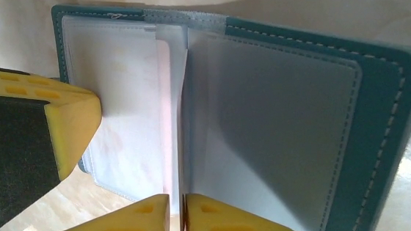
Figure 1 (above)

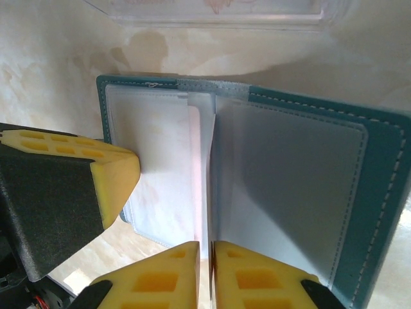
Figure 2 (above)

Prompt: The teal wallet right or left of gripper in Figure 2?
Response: Right

